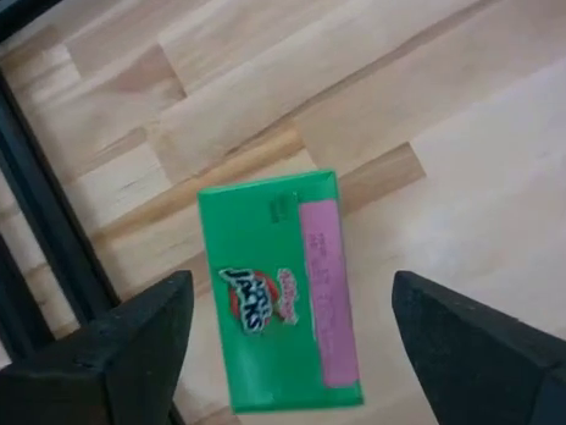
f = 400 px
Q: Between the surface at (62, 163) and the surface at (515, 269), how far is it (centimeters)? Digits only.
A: 29
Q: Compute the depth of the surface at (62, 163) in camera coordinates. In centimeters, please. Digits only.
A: 25
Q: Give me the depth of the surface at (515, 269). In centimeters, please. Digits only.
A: 23
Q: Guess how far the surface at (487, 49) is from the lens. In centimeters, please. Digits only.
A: 23
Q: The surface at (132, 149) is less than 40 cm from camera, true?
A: Yes.
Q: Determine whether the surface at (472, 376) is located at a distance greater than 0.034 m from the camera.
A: Yes.
